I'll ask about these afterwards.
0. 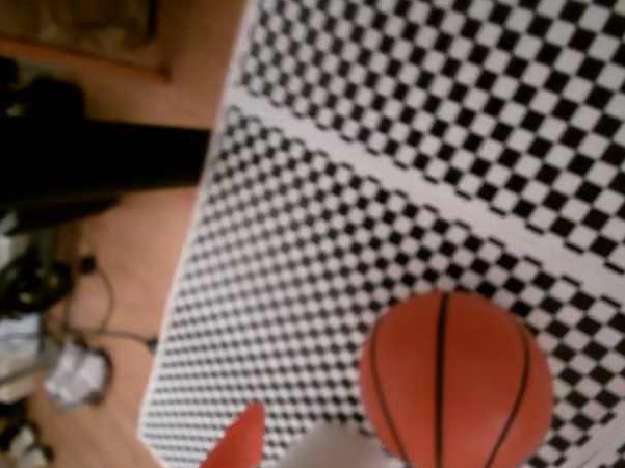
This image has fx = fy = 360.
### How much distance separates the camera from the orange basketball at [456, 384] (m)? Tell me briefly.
I'd estimate 0.097 m.

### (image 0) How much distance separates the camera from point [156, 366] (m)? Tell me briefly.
Depth: 0.256 m.

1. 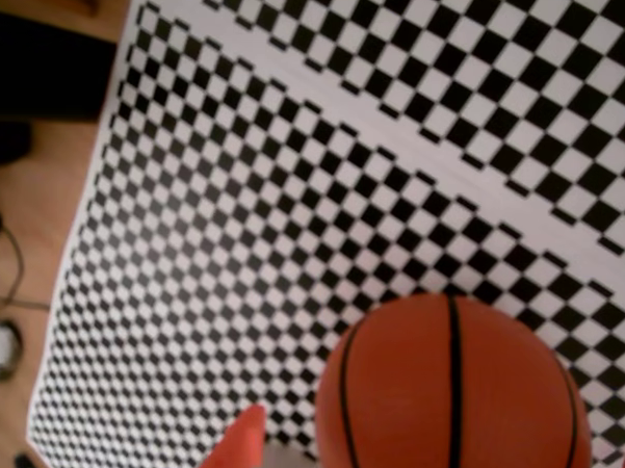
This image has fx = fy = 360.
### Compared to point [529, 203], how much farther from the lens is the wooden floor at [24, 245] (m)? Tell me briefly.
The wooden floor at [24, 245] is farther by 0.816 m.

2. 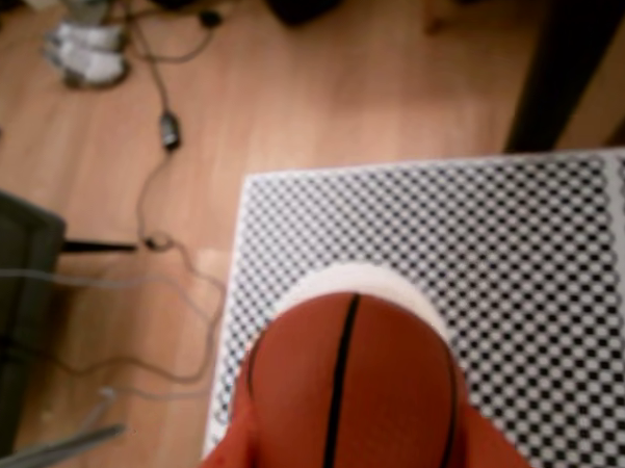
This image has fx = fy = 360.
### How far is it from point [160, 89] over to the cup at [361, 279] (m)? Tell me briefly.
It comes to 1.103 m.

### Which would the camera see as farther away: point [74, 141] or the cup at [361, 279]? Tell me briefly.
The more distant is point [74, 141].

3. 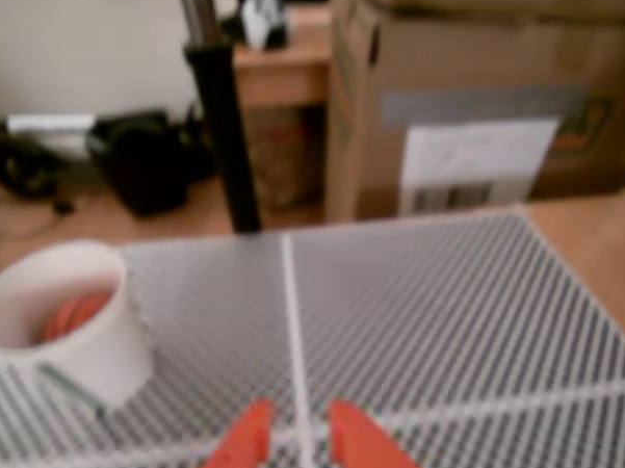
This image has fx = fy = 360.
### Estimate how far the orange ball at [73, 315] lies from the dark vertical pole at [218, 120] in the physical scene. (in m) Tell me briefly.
Somewhere around 0.187 m.

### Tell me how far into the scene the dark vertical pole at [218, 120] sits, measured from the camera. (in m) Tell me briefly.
Maybe 0.311 m.

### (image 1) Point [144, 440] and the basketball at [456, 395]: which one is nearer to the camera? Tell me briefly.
The basketball at [456, 395], I think.

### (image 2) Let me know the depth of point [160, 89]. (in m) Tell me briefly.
Roughly 1.071 m from the viewpoint.

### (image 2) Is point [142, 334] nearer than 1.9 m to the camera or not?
Yes.

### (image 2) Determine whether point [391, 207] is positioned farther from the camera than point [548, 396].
Yes.

